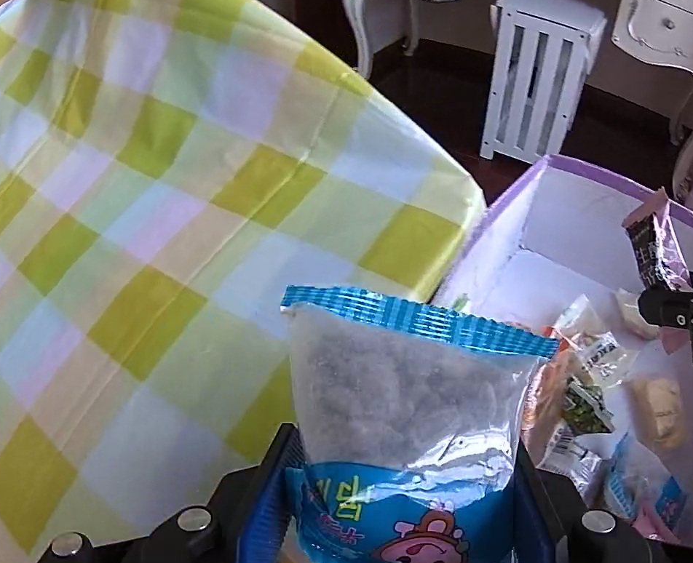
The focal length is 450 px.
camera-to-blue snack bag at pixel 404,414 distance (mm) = 94
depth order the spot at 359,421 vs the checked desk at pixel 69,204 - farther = checked desk at pixel 69,204
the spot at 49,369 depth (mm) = 211
